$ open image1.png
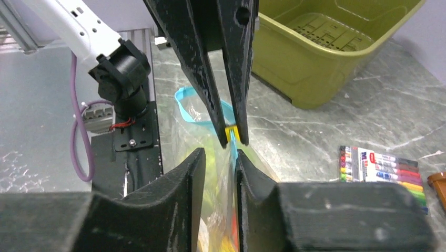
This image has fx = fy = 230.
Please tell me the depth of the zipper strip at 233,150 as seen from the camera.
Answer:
0.142 m
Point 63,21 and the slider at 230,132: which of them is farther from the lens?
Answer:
point 63,21
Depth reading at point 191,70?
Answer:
0.129 m
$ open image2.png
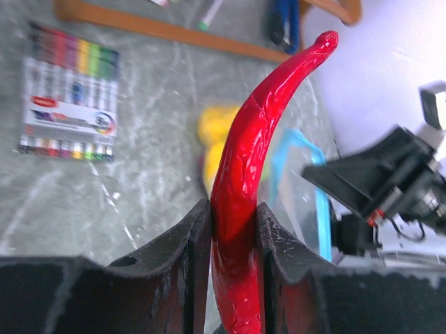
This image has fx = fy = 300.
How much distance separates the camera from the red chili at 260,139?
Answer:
0.133 m
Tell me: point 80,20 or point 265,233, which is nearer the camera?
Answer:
point 265,233
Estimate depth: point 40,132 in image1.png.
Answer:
0.438 m
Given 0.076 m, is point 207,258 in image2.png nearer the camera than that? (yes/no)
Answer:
no
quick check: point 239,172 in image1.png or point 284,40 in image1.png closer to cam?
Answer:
point 239,172 in image1.png
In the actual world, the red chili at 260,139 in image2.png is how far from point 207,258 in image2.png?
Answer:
0.055 m
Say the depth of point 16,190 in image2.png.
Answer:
0.318 m
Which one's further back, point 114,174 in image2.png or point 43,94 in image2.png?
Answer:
point 114,174 in image2.png
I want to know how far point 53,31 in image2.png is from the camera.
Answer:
0.341 m
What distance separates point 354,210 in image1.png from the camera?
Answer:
0.032 m
